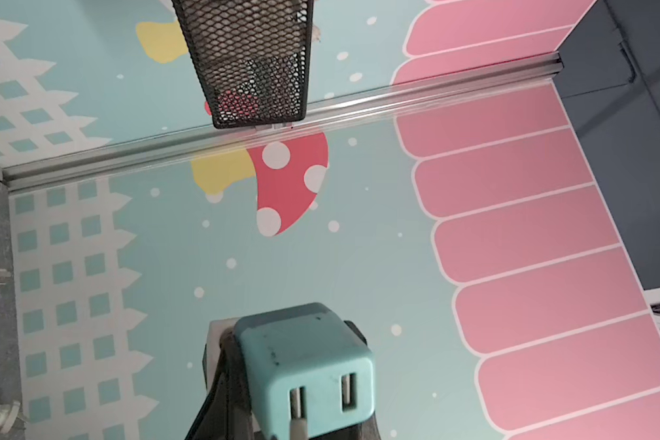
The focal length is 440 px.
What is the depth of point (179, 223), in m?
0.714
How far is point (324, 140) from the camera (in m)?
0.758
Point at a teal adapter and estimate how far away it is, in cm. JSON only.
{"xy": [307, 359], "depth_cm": 14.4}
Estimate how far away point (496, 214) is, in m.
0.724
